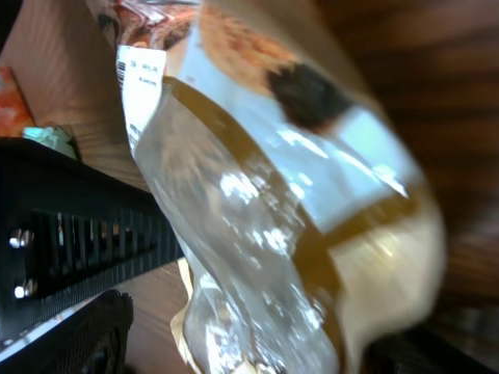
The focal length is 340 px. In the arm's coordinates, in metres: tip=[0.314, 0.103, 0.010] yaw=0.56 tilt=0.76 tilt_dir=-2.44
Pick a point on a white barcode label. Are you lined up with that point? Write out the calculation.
White barcode label: at (140, 61)
Where the gripper would land, going straight down: (303, 264)
Offset right in the picture ≈ -0.044 m
Offset up in the picture ≈ 0.061 m
Picture right, in the arm's axes = (cos(yaw), sin(yaw)) = (cos(0.56), sin(0.56)) = (0.847, 0.531)
Picture up, in the arm's axes = (-sin(yaw), cos(yaw)) = (-0.531, 0.847)
Move = offset right · picture right + offset up · picture up = -0.044 · (0.847, 0.531) + 0.061 · (-0.531, 0.847) = (-0.070, 0.028) m
Target = tip + move = (0.314, 0.103) + (-0.070, 0.028) = (0.244, 0.131) m
Length of the move = √((-0.070)² + 0.028²) = 0.075 m
Lined up (within 0.02 m)? 0.075 ≥ 0.02, so no
